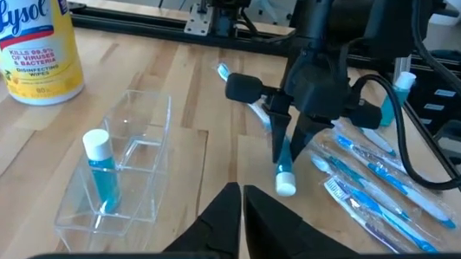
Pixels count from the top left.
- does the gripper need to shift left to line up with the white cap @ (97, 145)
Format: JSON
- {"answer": true}
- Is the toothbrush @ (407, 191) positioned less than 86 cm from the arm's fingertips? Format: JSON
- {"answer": true}
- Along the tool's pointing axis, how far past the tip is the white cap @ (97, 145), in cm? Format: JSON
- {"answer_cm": 13.9}
